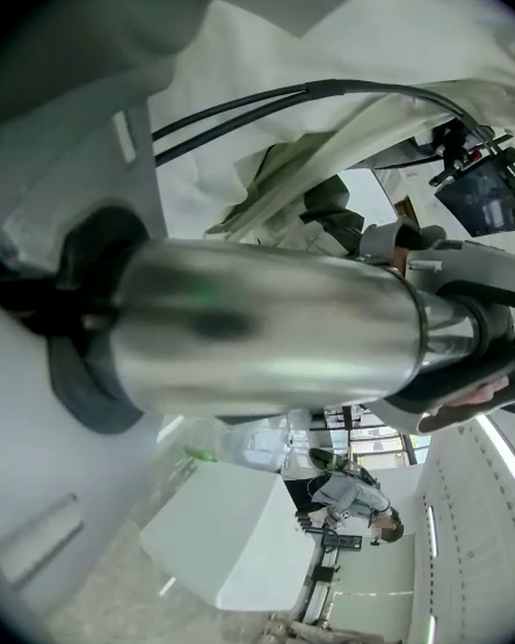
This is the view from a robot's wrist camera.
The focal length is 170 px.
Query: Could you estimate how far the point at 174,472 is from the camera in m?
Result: 0.794
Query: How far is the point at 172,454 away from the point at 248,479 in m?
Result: 0.468
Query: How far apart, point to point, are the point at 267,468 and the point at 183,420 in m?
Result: 1.282
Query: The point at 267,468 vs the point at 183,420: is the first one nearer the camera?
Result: nope
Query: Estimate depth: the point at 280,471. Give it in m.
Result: 1.779
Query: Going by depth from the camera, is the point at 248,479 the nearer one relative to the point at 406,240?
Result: nope
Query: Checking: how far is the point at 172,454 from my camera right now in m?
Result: 0.832
